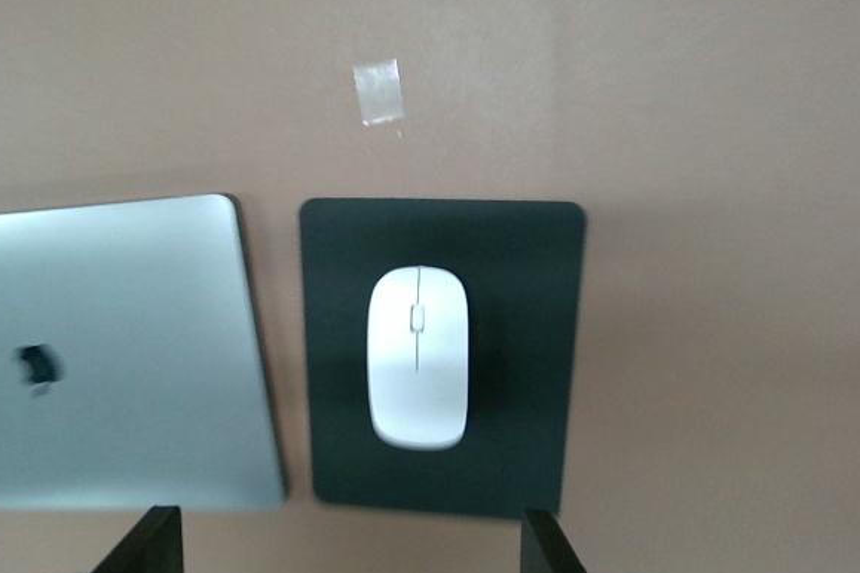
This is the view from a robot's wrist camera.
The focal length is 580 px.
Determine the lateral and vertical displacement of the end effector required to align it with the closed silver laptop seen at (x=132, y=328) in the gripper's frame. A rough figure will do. Aligning the claw with the closed silver laptop seen at (x=132, y=328) in the end effector's frame takes 15 cm left and 3 cm up.
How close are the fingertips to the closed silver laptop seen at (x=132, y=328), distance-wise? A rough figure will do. The closed silver laptop seen at (x=132, y=328) is 25 cm away.
